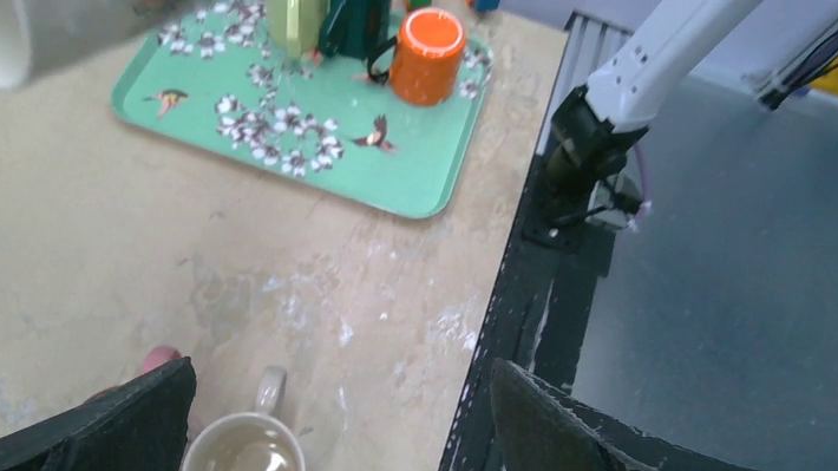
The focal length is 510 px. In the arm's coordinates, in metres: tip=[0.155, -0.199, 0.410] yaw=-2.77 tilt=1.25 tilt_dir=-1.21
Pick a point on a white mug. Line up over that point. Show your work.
White mug: pixel (12, 40)
Going straight down, the gripper lands at: (340, 466)
Error right in the image ~ -0.128 m
Error up in the image ~ 0.125 m
Image right, in the arm's axes = (cos(yaw), sin(yaw)) = (cos(-2.77), sin(-2.77)) = (-0.932, -0.363)
Image up, in the arm's axes = (-sin(yaw), cos(yaw)) = (0.363, -0.932)
Move = error right * image right + error up * image up = -0.128 * (-0.932, -0.363) + 0.125 * (0.363, -0.932) = (0.165, -0.070) m
Goal = tip + move = (0.155, -0.199) + (0.165, -0.070) = (0.320, -0.269) m
Length of the move = sqrt(0.165**2 + (-0.070)**2) = 0.179 m
Lined up before moving (within 0.02 m)? 0.179 >= 0.02, so no
